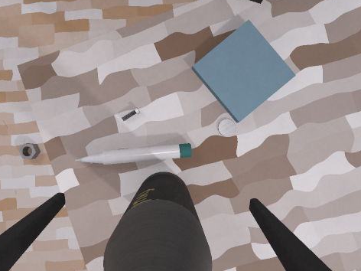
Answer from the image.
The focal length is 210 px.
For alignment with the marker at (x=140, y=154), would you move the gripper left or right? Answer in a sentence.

For alignment with the marker at (x=140, y=154), the direction of travel is left.

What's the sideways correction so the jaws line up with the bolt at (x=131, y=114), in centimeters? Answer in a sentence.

I need to move sideways to line up with the bolt at (x=131, y=114), and the move is 3.5 centimeters to the left.

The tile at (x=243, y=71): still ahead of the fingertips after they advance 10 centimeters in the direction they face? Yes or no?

yes

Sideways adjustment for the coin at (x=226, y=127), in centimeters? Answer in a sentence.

To be in line with the coin at (x=226, y=127), the fingertips should slide 6.7 centimeters to the right.

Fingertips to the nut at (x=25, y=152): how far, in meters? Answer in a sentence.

Measured at the fingertips, my distance to the nut at (x=25, y=152) is 0.189 meters.

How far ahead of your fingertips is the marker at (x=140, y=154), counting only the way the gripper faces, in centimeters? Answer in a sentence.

The approach depth from the fingertips to the marker at (x=140, y=154) is about 10.4 centimeters.

